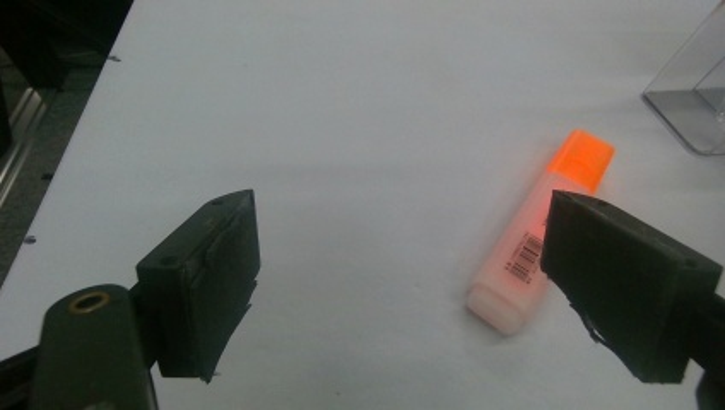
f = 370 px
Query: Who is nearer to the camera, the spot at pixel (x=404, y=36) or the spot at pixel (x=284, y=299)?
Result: The spot at pixel (x=284, y=299)
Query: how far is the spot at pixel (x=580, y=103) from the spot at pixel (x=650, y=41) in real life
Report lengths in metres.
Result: 0.12 m
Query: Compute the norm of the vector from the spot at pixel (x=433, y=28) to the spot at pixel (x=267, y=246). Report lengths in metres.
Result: 0.21 m
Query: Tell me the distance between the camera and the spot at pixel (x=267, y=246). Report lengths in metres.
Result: 0.16 m
